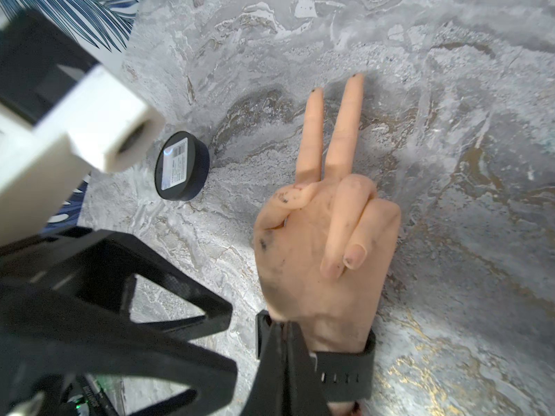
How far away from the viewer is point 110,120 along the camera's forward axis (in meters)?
0.089

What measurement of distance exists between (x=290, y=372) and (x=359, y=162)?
0.153 meters

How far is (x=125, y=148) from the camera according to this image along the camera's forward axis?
0.309 ft

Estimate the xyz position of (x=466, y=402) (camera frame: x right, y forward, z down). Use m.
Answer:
(0.106, 0.127, 0.102)

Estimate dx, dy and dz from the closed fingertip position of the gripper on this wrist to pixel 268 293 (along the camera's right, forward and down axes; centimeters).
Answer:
(-1.0, 4.8, 0.0)

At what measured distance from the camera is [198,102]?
0.320 metres

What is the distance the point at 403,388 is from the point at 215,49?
391mm

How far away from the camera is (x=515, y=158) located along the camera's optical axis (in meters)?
0.132

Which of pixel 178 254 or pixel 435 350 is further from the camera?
pixel 178 254

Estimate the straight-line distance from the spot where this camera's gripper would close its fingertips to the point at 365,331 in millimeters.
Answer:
67

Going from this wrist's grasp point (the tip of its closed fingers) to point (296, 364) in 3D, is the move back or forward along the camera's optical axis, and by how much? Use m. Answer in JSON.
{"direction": "back", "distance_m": 0.025}

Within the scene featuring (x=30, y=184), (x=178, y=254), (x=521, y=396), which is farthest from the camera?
(x=178, y=254)

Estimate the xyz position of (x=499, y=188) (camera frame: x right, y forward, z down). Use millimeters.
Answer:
(134, 134, -11)

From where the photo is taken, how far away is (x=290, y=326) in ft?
0.293

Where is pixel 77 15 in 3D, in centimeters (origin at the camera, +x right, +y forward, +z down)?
(-40.5, 48.3, -36.5)

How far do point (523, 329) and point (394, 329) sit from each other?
6.5 cm

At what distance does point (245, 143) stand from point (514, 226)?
0.228 metres

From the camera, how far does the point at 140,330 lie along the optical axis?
0.085 metres

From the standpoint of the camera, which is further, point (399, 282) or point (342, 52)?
point (342, 52)

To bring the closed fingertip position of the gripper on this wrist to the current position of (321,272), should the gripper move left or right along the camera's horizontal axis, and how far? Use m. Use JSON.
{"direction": "right", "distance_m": 0.021}

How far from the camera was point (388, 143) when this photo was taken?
17.4cm

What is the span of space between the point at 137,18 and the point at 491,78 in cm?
62.8

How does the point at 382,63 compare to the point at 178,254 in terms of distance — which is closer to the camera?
the point at 382,63

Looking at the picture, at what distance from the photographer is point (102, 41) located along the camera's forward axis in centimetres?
51.8

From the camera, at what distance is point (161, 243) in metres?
0.308

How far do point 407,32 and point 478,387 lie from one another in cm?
23.1

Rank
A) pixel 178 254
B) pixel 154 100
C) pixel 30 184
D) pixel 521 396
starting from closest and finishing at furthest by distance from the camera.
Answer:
pixel 30 184 → pixel 521 396 → pixel 178 254 → pixel 154 100
